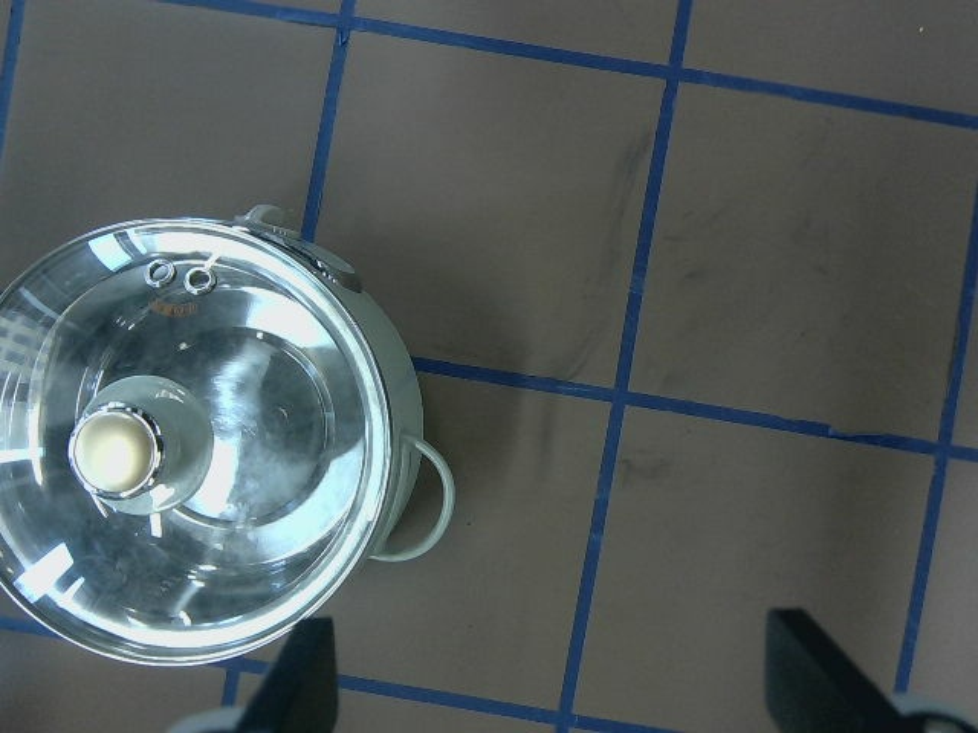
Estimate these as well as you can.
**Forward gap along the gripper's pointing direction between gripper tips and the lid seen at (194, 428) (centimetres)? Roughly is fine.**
19 cm.

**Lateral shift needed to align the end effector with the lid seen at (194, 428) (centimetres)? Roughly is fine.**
16 cm left.

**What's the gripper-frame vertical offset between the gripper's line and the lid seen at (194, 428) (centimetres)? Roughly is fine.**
1 cm up.

